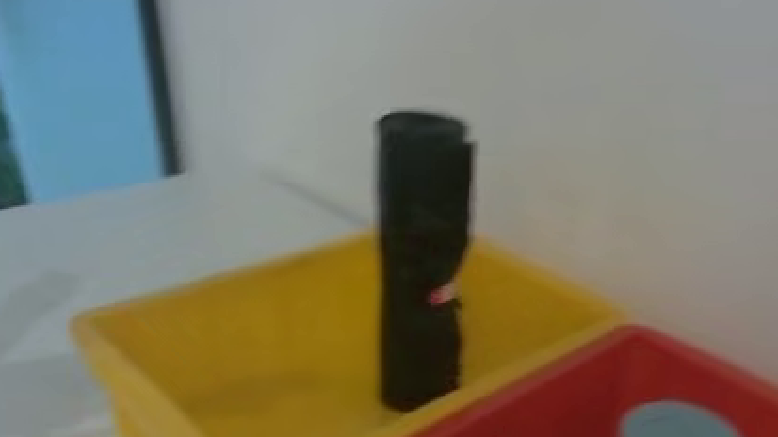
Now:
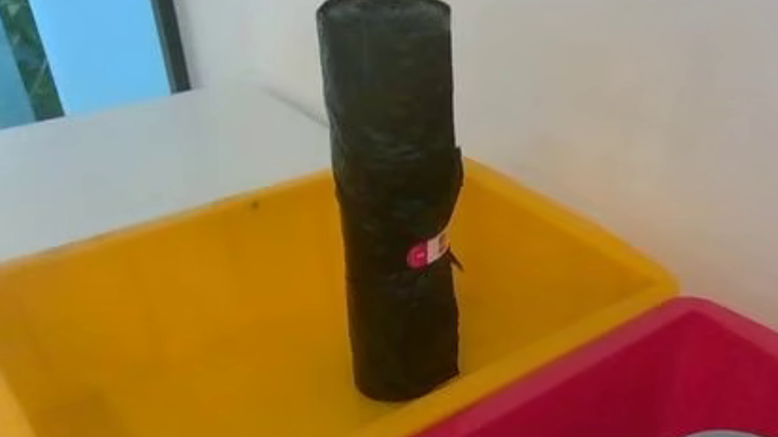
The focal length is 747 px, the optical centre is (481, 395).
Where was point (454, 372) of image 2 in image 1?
[453, 385]
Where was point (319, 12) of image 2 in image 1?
[374, 126]
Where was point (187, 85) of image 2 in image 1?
[178, 170]
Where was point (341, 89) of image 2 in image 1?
[393, 179]
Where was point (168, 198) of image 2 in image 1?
[196, 262]
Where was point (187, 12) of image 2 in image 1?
[184, 107]
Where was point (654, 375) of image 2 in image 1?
[610, 380]
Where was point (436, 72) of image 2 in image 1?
[459, 168]
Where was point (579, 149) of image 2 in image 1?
[540, 222]
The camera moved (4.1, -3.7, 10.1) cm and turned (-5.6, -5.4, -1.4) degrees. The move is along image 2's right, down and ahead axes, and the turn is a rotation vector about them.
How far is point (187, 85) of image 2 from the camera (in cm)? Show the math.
In image 1: (178, 170)
Lens distortion: small
Corrected for the turn = (178, 170) rotated by (5.6, 5.4, 1.4) degrees = (255, 90)
Shift in x = 255 - 187 = 68 px
Pixels from centre = 255 - 481 = -226 px
Depth = (focal length * move right - pixels from centre * move ahead) / shift = (747 * 4.1 - (-226) * 10.1) / 68 = (3062.7 - (-2282.6)) / 68 = 5345.3 / 68 = 78.6 cm
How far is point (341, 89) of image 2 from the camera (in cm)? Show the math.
In image 1: (393, 179)
Lens distortion: small
Corrected for the turn = (393, 179) rotated by (5.6, 5.4, 1.4) degrees = (468, 98)
Shift in x = 468 - 341 = 127 px
Pixels from centre = 468 - 481 = -13 px
Depth = (focal length * move right - pixels from centre * move ahead) / shift = (747 * 4.1 - (-13) * 10.1) / 127 = (3062.7 - (-131.3)) / 127 = 3194 / 127 = 25.1 cm
